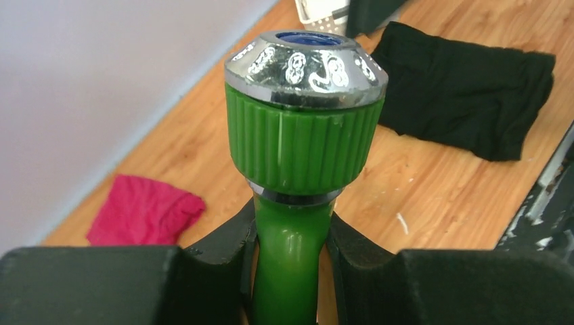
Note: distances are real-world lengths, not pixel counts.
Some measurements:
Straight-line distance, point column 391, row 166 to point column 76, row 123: 65cm.
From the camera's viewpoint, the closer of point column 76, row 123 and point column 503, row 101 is point column 503, row 101.
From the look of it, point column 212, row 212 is 55cm from the camera.
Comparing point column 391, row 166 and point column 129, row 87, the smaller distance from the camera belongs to point column 391, row 166.
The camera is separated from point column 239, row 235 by 9cm.
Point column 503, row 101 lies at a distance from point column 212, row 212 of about 52cm.
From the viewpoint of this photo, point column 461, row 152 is 45cm away.
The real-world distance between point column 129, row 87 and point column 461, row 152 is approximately 69cm.
